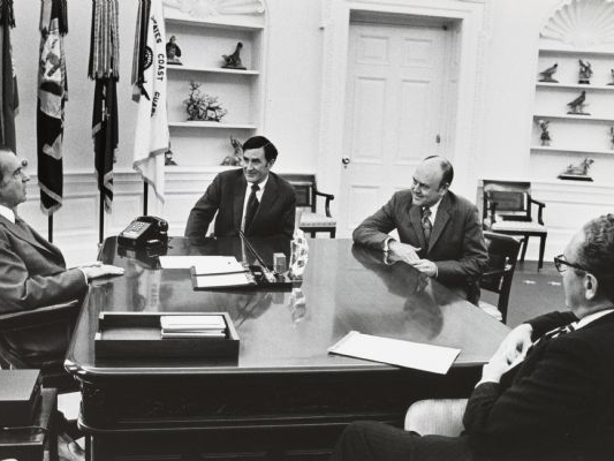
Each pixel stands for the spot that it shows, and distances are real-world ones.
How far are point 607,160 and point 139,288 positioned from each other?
6.44 metres

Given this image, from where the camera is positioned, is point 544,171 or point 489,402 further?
point 544,171

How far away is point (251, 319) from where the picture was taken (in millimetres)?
2306

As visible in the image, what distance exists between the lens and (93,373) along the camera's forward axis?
176 cm

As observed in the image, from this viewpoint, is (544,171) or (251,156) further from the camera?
(544,171)

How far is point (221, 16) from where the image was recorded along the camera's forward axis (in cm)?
675

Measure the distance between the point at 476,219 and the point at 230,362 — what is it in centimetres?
202

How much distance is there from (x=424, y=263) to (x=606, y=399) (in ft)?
5.90

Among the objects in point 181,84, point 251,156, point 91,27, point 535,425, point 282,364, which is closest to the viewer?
point 535,425

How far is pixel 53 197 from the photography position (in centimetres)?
535

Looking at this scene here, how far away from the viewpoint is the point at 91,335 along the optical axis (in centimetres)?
207

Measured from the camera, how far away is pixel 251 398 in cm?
189

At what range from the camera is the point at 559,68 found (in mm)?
7730

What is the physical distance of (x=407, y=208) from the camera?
3.79 meters

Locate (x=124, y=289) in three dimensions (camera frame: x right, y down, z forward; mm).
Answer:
(-646, 210, 2666)

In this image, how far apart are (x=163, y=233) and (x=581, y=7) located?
571 cm

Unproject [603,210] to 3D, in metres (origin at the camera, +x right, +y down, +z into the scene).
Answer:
(2.99, -0.20, 7.67)

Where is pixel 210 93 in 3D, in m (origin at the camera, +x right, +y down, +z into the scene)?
(-0.90, -1.27, 7.01)

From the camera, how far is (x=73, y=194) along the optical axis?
6.08m

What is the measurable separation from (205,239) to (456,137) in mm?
4115

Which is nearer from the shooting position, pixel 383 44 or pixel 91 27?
pixel 91 27

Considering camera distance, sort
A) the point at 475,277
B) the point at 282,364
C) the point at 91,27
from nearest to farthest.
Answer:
the point at 282,364
the point at 475,277
the point at 91,27

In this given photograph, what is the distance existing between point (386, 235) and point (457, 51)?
4.23m
